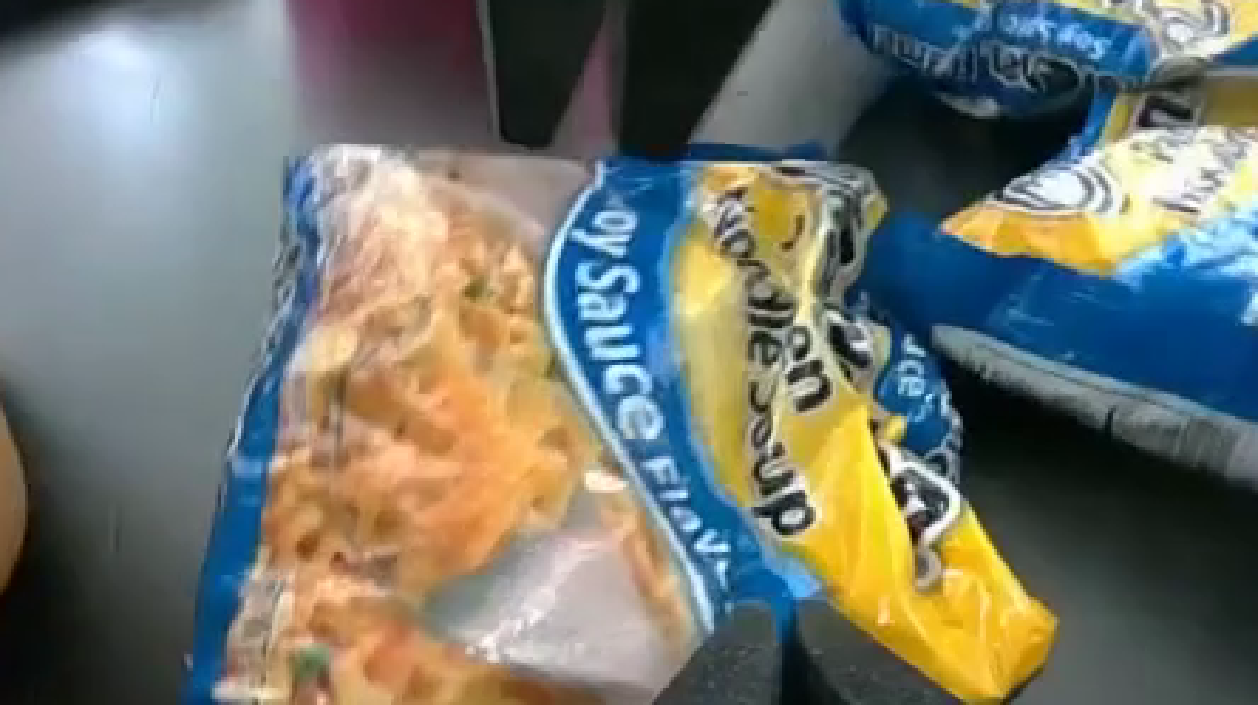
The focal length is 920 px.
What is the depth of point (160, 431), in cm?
16.5
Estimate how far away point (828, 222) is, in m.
0.145
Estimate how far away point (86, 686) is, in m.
0.127
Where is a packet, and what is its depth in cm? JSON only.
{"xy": [587, 414], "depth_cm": 11.5}
